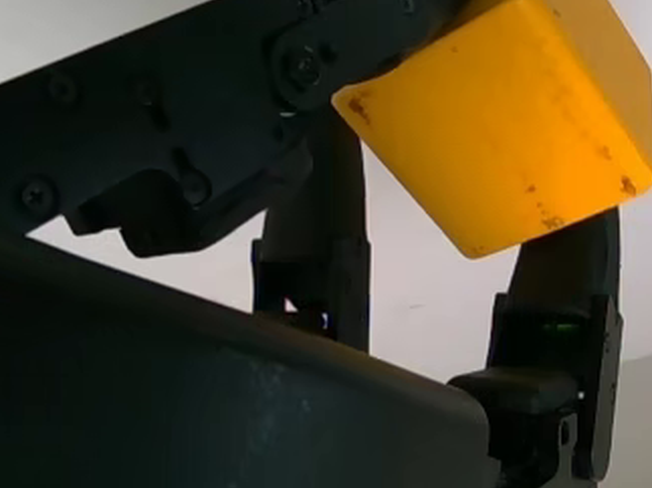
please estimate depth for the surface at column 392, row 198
15.8 inches.

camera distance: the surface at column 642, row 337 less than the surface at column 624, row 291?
No.

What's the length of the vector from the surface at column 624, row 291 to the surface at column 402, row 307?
6.5 inches.

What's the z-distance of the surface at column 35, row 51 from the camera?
10.7 inches.

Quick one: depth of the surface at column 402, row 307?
20.0 inches.

